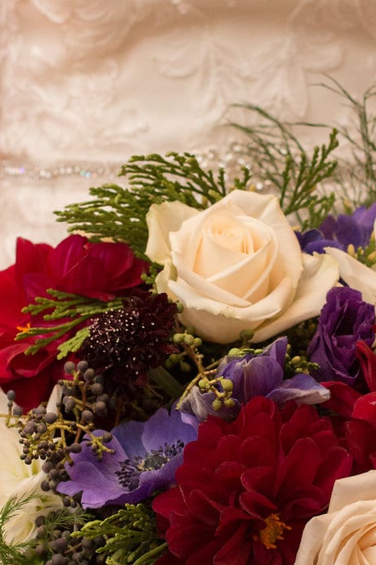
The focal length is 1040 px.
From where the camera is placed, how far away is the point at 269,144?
3.10 feet

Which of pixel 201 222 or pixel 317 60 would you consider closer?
pixel 201 222

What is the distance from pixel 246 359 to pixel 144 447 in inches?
3.2

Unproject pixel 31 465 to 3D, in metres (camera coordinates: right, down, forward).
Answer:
(-0.09, 0.11, 0.62)

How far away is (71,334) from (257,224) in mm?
131

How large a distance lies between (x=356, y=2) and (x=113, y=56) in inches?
10.0

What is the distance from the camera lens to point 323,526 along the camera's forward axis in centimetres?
55

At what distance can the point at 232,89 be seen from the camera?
106cm

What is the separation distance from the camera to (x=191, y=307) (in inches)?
23.8

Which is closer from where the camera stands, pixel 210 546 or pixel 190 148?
pixel 210 546

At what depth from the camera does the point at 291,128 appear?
1.05m

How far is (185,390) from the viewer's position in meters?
0.61

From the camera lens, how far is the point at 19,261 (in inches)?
27.4

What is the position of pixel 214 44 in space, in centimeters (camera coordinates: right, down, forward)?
(3, -24, 107)

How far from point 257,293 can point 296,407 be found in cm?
7

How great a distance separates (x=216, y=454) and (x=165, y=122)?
584 mm

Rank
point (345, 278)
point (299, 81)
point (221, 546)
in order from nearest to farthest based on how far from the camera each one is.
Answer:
1. point (221, 546)
2. point (345, 278)
3. point (299, 81)

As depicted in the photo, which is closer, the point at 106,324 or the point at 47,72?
the point at 106,324

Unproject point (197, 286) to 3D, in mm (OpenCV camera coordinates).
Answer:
(5, 3, 601)

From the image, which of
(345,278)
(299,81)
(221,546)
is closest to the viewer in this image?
(221,546)

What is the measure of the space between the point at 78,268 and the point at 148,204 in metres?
0.09

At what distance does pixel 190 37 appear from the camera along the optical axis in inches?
42.2

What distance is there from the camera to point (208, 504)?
543mm
